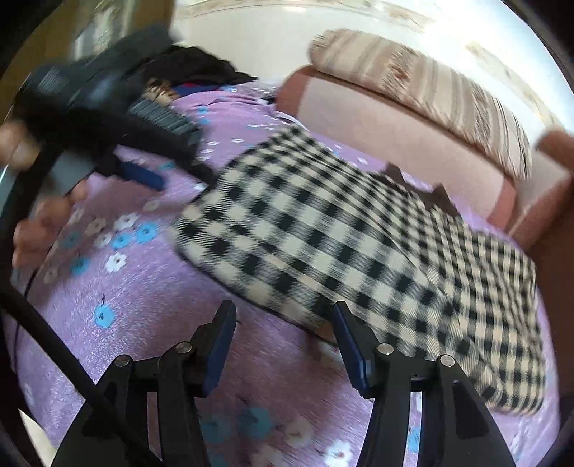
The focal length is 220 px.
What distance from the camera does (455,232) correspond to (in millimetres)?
255

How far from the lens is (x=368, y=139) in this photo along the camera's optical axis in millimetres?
498

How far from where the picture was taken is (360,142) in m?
0.511

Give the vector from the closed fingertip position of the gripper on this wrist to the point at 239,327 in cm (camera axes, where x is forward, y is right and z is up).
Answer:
(0.7, -3.0, -1.7)

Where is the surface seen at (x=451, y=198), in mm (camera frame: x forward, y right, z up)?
(433, 427, 122)

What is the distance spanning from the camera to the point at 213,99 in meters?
0.494

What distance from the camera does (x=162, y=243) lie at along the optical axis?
172 mm

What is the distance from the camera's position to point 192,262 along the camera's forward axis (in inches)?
5.92

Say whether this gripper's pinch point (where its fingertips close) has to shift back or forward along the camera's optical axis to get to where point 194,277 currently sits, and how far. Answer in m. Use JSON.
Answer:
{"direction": "forward", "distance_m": 0.028}

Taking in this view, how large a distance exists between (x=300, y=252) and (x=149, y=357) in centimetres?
13.2

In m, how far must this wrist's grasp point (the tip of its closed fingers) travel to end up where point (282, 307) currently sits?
0.010

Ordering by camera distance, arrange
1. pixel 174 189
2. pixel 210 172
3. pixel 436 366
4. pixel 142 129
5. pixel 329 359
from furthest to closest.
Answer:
pixel 174 189 → pixel 210 172 → pixel 329 359 → pixel 142 129 → pixel 436 366

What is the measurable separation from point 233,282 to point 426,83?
64.7 centimetres

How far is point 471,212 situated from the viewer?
0.404m

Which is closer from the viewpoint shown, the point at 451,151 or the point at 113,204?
the point at 113,204

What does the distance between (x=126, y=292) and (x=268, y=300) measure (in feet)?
0.353

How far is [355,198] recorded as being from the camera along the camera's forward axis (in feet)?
0.706

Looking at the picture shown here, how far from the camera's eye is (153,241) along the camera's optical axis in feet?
0.562

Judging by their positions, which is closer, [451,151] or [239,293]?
[239,293]

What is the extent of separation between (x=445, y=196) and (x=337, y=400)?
1.263ft

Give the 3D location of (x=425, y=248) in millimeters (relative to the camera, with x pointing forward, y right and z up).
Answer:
(201, 151, -3)

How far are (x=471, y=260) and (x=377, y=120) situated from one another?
1.399 ft

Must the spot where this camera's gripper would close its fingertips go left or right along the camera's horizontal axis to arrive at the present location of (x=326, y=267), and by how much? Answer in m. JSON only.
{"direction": "right", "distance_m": 0.031}

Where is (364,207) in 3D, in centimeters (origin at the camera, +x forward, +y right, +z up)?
(21.0, 8.1, 3.8)

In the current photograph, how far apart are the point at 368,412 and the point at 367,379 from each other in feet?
0.253

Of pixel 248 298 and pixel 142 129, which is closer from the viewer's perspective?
pixel 142 129

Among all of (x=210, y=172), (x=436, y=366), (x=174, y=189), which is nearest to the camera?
(x=436, y=366)
